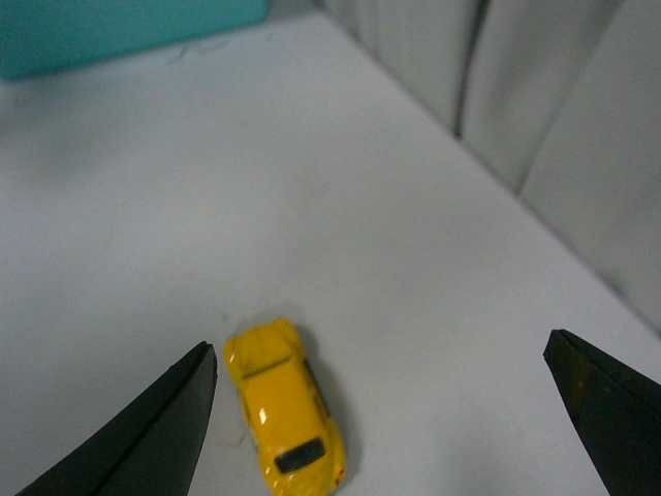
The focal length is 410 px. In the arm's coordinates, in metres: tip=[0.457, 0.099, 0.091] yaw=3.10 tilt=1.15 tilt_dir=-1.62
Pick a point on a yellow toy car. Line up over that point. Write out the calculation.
Yellow toy car: at (294, 433)
Where the gripper would land: (338, 454)
Offset right in the image ≈ -0.023 m
Offset up in the image ≈ 0.008 m
Image right, in the arm's axes = (cos(yaw), sin(yaw)) = (cos(3.10), sin(3.10)) = (-0.999, 0.042)
Image up, in the arm's axes = (-sin(yaw), cos(yaw)) = (-0.042, -0.999)
Move = offset right × image right + offset up × image up = -0.023 × (-0.999, 0.042) + 0.008 × (-0.042, -0.999) = (0.023, -0.009) m
New position = tip + move = (0.457, 0.099) + (0.023, -0.009) = (0.480, 0.090) m
Distance to move = √(0.023² + (-0.009)²) = 0.025 m
Already lined up (within 0.02 m)? 0.025 ≥ 0.02, so no
